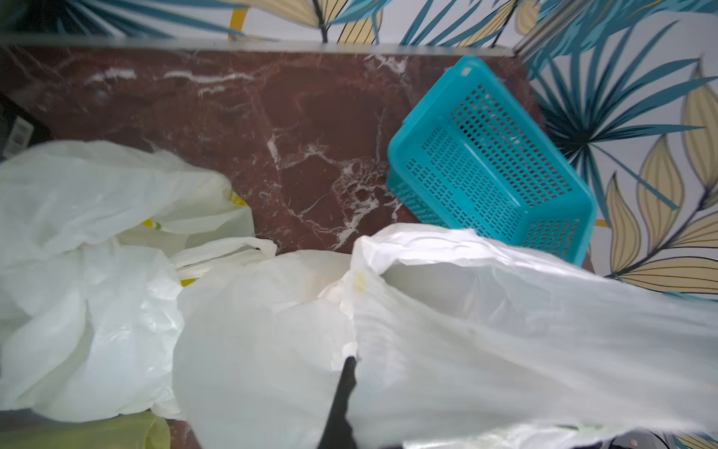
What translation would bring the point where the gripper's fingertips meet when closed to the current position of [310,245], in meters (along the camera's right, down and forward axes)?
(-0.073, -0.019, 0.284)

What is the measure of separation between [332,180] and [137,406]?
321 millimetres

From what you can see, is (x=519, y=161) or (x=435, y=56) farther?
(x=435, y=56)

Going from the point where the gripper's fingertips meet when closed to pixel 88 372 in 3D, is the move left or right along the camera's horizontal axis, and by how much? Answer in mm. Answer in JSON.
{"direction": "left", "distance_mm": 168}

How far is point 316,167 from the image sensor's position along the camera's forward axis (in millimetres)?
405

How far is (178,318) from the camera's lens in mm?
185

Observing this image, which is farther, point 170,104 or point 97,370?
point 170,104

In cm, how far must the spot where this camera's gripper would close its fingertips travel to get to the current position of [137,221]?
18.2

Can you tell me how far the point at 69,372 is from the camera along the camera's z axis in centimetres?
15.4

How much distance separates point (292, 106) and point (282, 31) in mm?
135

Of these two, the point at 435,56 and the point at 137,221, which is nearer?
the point at 137,221

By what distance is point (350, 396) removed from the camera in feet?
0.24

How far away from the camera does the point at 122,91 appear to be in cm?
33.7

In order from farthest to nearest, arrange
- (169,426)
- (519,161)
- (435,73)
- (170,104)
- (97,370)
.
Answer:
(435,73) > (519,161) > (170,104) > (169,426) > (97,370)

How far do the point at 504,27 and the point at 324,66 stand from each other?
0.45 meters

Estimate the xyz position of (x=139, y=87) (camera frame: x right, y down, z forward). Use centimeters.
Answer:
(-30.0, -17.4, 34.4)

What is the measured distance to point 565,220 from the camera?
0.47 metres

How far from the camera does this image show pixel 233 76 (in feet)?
1.28

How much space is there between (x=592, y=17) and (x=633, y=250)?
47.9 cm

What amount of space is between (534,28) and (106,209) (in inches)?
33.60

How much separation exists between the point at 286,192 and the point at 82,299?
253mm

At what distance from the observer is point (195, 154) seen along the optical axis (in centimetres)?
35.2

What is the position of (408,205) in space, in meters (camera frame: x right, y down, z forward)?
(0.085, -0.028, 0.422)

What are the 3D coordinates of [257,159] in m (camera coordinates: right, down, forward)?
(-0.152, -0.090, 0.378)

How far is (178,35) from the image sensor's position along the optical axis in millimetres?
388

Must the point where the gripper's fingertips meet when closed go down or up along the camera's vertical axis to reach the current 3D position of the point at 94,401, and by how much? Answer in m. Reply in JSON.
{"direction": "down", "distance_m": 0.058}

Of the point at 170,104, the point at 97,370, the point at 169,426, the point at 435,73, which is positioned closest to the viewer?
the point at 97,370
